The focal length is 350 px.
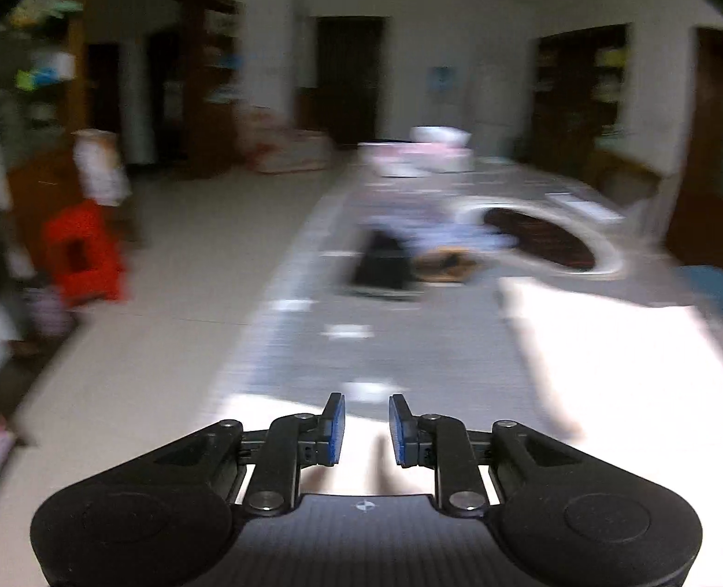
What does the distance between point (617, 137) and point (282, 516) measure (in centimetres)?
317.1

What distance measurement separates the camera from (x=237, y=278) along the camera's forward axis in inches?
64.03

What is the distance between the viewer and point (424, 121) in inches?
169.72

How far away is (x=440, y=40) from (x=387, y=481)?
16.640 ft

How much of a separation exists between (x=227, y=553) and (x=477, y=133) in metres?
4.75

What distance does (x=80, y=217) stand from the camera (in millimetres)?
1173

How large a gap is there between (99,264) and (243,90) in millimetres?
3092

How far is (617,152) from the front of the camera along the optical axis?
205.4cm

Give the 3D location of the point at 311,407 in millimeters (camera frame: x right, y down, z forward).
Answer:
(-33, 74, 217)

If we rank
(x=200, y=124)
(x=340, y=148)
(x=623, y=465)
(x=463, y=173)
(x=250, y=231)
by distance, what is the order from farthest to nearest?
(x=340, y=148) > (x=200, y=124) > (x=250, y=231) > (x=463, y=173) > (x=623, y=465)

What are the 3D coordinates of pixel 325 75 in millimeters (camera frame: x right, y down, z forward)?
(-491, -2969, 3973)

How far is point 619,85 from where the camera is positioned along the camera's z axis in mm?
2054

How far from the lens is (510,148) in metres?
4.06

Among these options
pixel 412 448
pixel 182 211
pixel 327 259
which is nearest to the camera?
pixel 412 448

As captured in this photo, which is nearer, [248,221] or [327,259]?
[327,259]

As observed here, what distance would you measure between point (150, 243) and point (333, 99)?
333.1 centimetres

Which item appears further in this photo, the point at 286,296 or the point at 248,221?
the point at 248,221

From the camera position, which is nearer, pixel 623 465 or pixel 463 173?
pixel 623 465

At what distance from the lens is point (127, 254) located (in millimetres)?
1843

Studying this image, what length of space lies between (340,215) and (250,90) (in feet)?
12.87

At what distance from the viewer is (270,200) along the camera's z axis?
101.51 inches

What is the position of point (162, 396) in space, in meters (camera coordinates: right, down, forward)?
(-0.686, 0.341, 1.002)

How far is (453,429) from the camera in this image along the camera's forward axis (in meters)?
0.09
